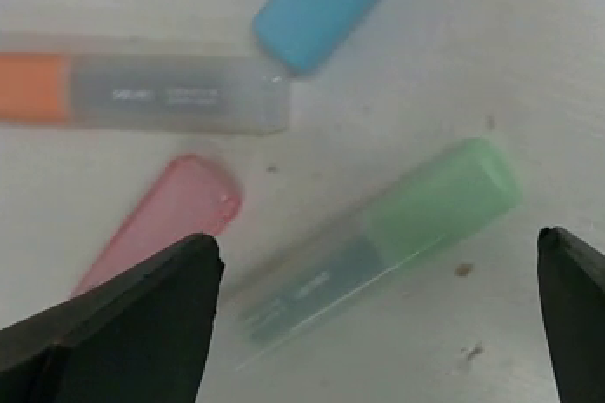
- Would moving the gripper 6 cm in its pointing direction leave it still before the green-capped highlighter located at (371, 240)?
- no
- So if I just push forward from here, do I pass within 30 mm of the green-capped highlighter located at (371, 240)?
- no
